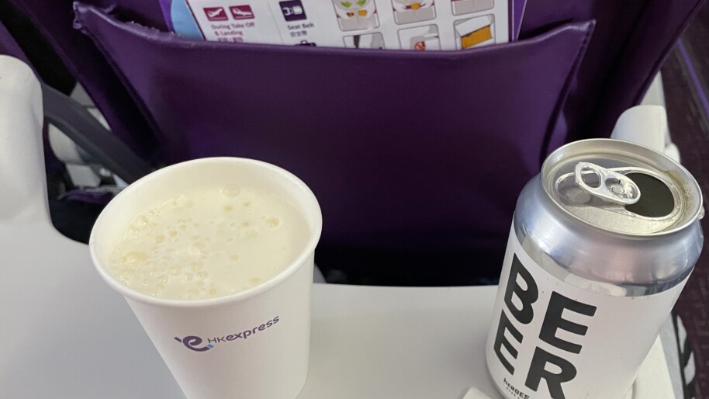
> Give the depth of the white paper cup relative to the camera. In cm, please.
31.0 cm
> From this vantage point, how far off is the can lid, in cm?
30.6 cm
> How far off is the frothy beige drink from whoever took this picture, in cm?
33.1 cm
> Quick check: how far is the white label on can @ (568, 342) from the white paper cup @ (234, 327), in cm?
12.0 cm
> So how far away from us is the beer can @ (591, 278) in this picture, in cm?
29.6 cm
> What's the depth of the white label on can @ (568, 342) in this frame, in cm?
32.0 cm
